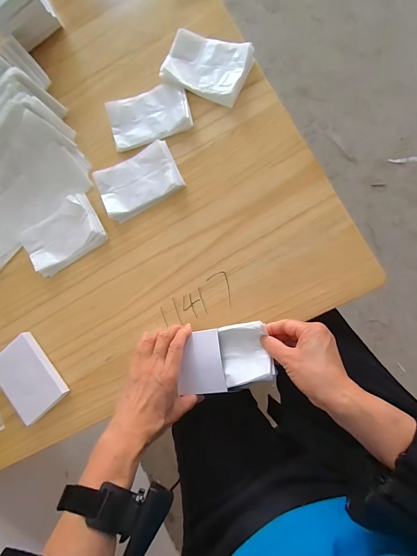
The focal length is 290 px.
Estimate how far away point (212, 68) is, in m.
0.45
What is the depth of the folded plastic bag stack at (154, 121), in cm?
47.5
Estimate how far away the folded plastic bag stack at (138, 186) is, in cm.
46.9
